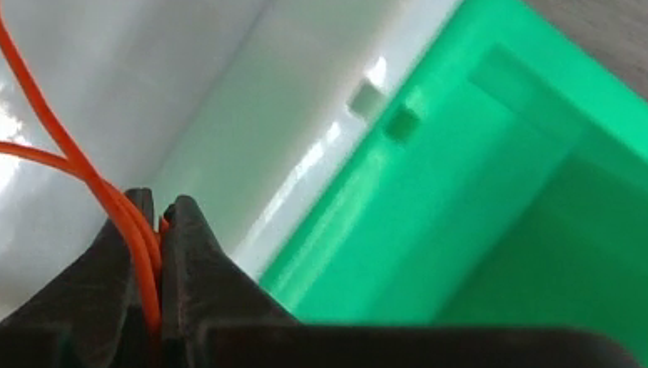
In camera coordinates, the surface at [541, 86] has a depth of 17.3 cm.
The range from the camera to the surface at [379, 59] is 15.5 cm.
Ranking the surface at [253, 315] and the surface at [471, 39] by depth, the farther comes out as the surface at [471, 39].
Looking through the camera, the surface at [214, 253] is about 10.6 cm away.
The estimated distance from the surface at [253, 315] to the surface at [379, 59] is 8.3 cm.
The surface at [595, 189] appears at a camera distance of 26.2 cm.
